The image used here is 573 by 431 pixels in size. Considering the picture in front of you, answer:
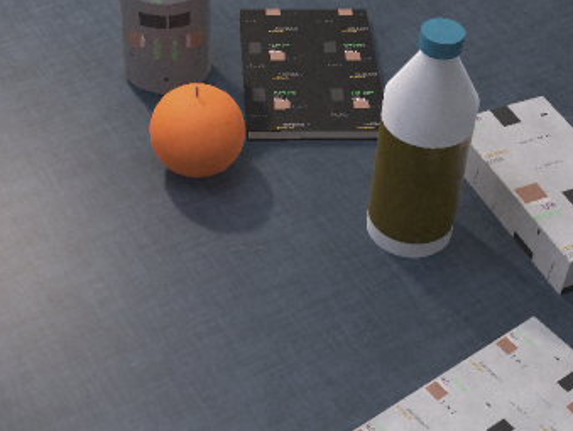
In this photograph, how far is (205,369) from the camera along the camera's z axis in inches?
31.84

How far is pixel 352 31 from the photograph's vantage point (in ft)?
3.555

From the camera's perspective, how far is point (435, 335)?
84.1 centimetres

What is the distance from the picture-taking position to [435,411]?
74.9cm

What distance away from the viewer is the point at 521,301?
86.8 centimetres
